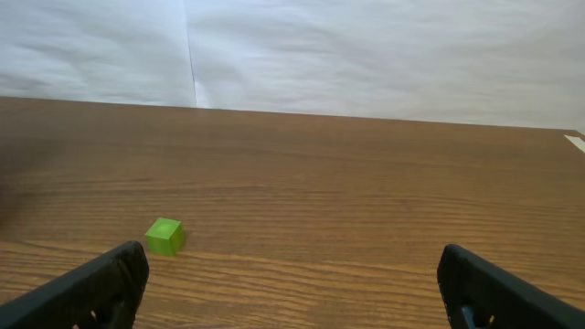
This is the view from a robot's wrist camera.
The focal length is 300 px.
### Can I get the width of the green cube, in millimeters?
37 millimetres

